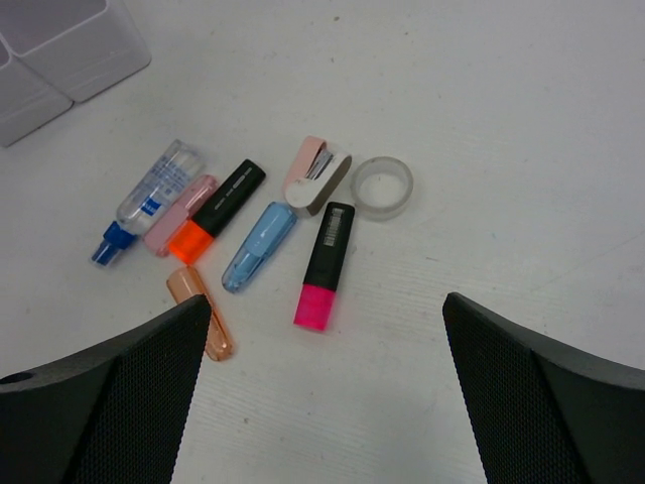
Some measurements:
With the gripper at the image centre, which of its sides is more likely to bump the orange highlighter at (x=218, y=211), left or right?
Left.

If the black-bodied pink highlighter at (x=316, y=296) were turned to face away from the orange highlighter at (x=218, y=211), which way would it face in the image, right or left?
Right.

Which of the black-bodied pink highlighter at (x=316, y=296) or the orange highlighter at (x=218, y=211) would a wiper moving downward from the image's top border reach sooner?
The orange highlighter.

